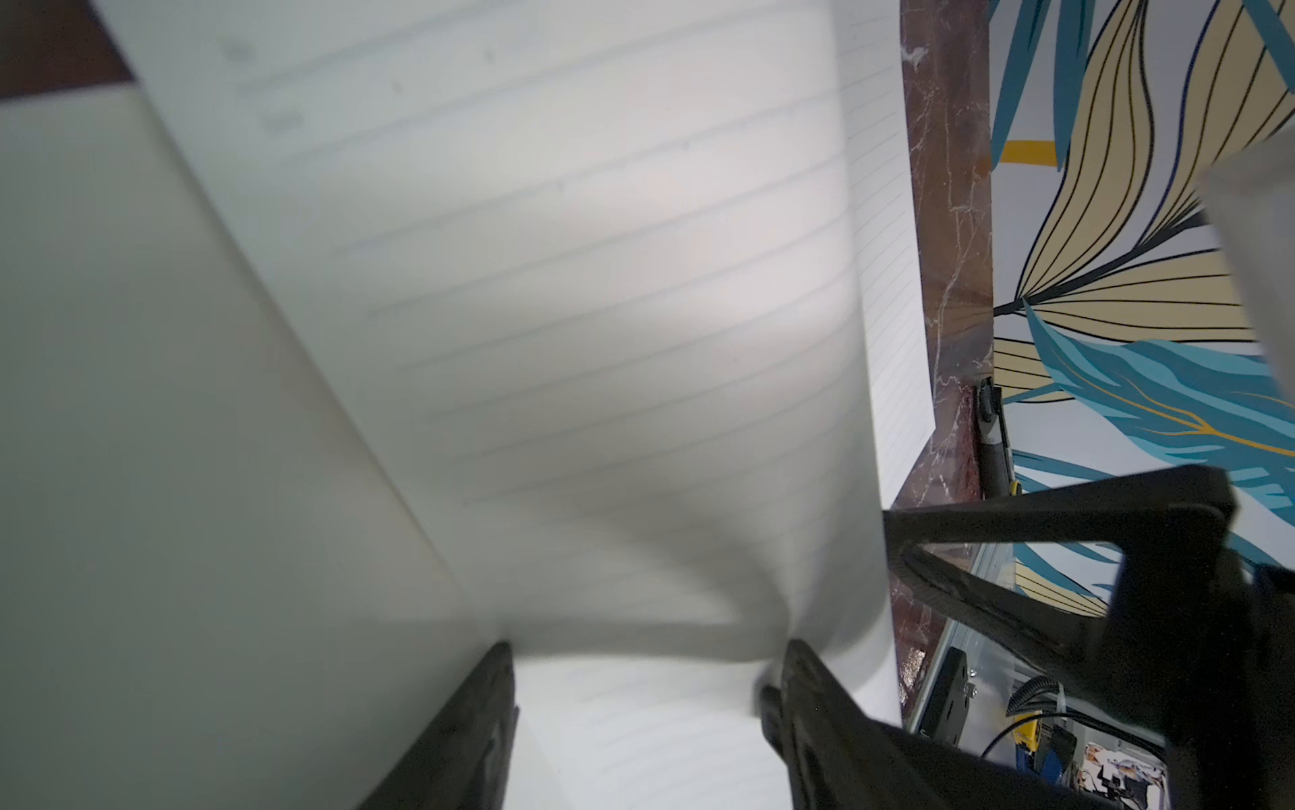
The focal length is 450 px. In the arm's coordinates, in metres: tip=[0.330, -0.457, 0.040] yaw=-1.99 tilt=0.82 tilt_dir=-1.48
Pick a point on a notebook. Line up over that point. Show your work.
Notebook: at (568, 214)
Where the gripper would land: (625, 645)
Gap right in the picture ≈ -0.027 m
Gap up in the picture ≈ 0.077 m
Picture right, in the arm's axes = (cos(yaw), sin(yaw)) = (cos(-1.99), sin(-1.99)) = (-0.407, -0.913)
Picture up, in the arm's axes = (-sin(yaw), cos(yaw)) = (0.913, -0.407)
Move = gap right * picture right + gap up * picture up = -0.027 * (-0.407, -0.913) + 0.077 * (0.913, -0.407) = (0.081, -0.007) m
Goal = tip + move = (0.330, -0.457) + (0.081, -0.007) = (0.411, -0.464) m
Distance to move = sqrt(0.081^2 + (-0.007)^2) = 0.081 m
Lined up already (within 0.02 m)? 0.081 >= 0.02, so no
